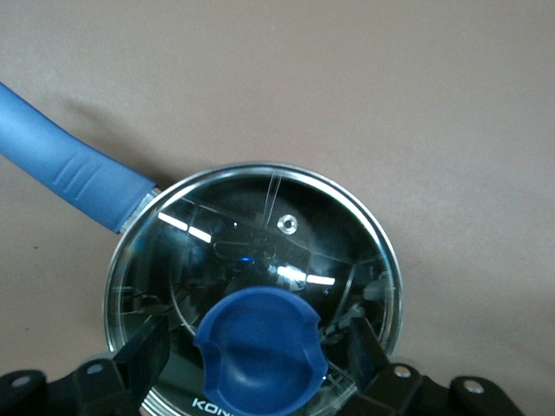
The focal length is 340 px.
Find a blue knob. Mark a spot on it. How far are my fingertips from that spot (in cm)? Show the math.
Where the fingertips would meet: pixel (259, 338), depth ≈ 16.4 cm
Blue knob: pixel (259, 351), depth ≈ 15.3 cm
Ahead = object depth − fingertip depth = 15.3 − 16.4 = -1.1 cm
Right of the fingertips ≈ 0.1 cm
Down from the fingertips ≈ 0.1 cm
Distance = √(ahead² + right² + down²) = √((-1.1)² + 0.1² + 0.1²) = 1.1 cm
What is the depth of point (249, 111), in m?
0.27
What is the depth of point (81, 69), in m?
0.26
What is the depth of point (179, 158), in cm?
26.9
